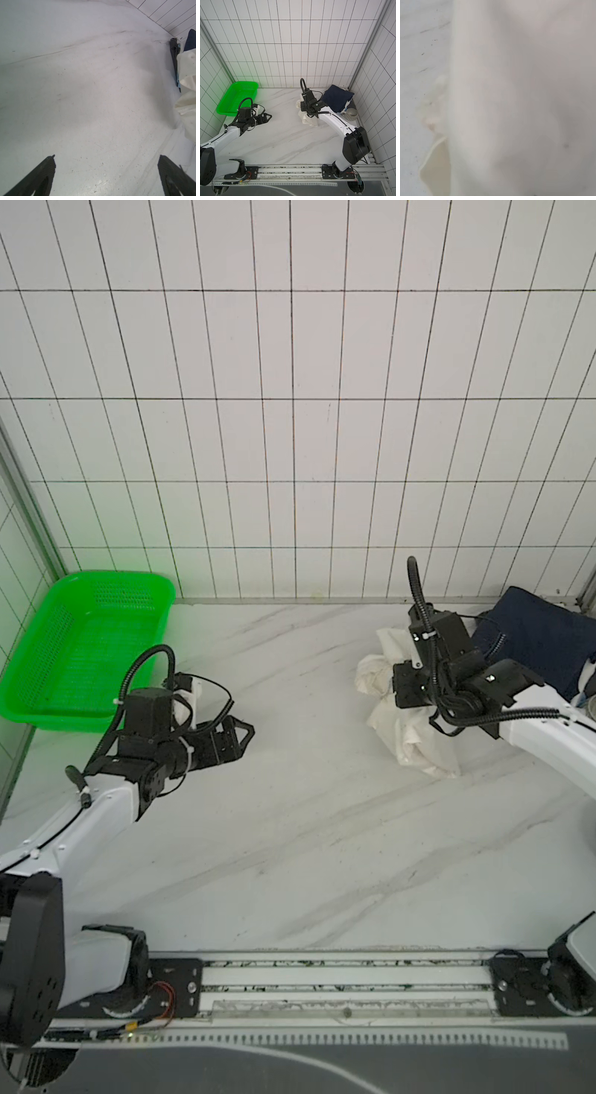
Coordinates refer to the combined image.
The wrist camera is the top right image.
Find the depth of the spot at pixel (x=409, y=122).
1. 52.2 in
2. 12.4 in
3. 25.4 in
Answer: 2. 12.4 in
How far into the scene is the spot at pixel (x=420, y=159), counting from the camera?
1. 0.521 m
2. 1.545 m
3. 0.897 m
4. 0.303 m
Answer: 4. 0.303 m
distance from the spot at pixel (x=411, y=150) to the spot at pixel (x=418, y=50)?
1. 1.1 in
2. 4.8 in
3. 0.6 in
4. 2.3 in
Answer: 2. 4.8 in
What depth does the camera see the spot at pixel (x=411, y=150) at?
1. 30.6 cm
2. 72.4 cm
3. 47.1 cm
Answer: 1. 30.6 cm
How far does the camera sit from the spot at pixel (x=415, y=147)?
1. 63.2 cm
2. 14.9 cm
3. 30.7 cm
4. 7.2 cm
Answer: 3. 30.7 cm
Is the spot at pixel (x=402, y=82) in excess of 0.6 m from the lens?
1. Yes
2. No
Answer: 2. No
